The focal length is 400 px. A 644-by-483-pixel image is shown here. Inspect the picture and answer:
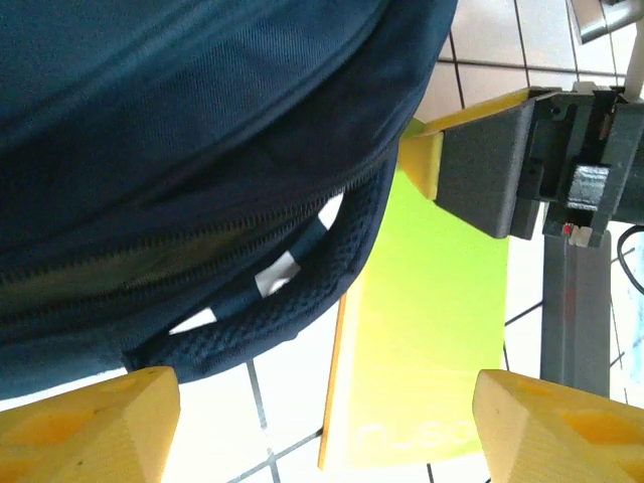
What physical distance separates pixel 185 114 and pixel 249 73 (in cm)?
2.5

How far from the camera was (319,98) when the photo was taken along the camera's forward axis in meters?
0.152

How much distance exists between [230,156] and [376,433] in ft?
0.575

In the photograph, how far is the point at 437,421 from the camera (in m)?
0.254

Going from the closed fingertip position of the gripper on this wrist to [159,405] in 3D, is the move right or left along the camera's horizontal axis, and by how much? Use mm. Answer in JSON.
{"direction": "left", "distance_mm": 36}

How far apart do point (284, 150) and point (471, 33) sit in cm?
23.9

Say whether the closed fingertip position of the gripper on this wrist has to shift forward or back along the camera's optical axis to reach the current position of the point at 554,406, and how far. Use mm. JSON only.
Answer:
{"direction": "back", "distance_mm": 22}

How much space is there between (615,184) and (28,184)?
0.201 m

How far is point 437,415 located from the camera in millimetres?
254

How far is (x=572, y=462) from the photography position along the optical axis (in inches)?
2.36

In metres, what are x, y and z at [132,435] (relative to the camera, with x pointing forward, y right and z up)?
(0.073, -0.035, -0.035)

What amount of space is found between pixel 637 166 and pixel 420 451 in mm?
192

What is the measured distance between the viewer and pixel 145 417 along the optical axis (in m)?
0.078

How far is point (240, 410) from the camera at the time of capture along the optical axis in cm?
18.2

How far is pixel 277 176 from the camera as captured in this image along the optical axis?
5.32 inches

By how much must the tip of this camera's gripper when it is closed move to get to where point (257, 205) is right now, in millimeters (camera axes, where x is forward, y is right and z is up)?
(36, -22, 47)

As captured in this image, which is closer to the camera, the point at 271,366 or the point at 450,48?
the point at 271,366

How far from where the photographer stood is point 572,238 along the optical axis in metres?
0.175

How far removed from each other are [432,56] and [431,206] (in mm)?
107

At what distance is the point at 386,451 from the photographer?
0.751 ft

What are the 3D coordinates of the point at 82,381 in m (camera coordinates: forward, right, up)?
(0.137, -0.083, -0.048)

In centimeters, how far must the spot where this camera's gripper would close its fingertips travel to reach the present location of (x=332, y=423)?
13.0

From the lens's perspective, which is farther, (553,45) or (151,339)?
(553,45)

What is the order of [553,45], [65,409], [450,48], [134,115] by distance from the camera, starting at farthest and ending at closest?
1. [553,45]
2. [450,48]
3. [134,115]
4. [65,409]

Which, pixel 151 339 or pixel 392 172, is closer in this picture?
pixel 151 339

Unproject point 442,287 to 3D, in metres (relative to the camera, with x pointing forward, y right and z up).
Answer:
(0.261, 0.080, -0.028)

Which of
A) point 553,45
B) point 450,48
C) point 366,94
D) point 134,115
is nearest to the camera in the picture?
point 134,115
